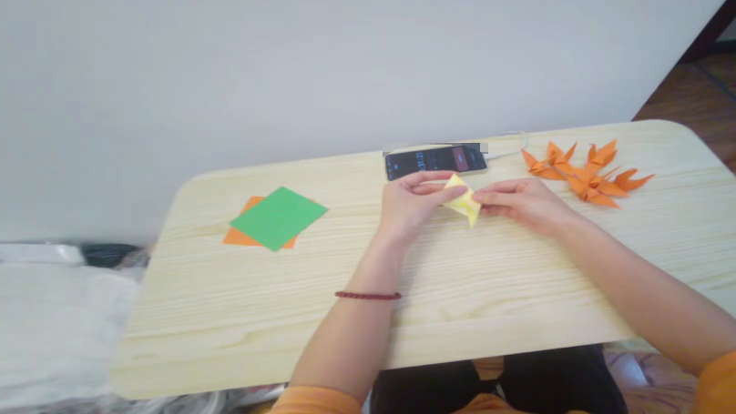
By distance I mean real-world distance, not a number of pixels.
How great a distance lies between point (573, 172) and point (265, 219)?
42.8cm

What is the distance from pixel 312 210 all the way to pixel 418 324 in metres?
0.25

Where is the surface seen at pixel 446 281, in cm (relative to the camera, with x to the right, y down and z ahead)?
(8.7, 11.3, 31.4)

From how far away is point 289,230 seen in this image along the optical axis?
1.409ft

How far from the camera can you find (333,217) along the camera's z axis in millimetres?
425

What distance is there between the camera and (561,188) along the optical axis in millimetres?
346

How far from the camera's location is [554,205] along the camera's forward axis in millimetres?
261

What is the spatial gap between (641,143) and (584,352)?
1.392 feet

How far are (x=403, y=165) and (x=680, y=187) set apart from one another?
383 millimetres

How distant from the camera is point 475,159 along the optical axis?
0.41 meters

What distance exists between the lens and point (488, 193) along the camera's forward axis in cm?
31.4

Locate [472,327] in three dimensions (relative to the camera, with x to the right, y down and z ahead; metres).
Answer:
(0.106, 0.167, 0.271)

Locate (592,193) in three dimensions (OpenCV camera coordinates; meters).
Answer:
(0.283, -0.028, 0.318)

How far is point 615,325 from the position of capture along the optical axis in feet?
0.74

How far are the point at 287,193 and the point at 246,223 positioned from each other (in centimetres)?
7.5

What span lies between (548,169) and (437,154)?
164 millimetres

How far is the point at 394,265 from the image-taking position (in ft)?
0.96

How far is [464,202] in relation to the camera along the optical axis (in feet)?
1.05
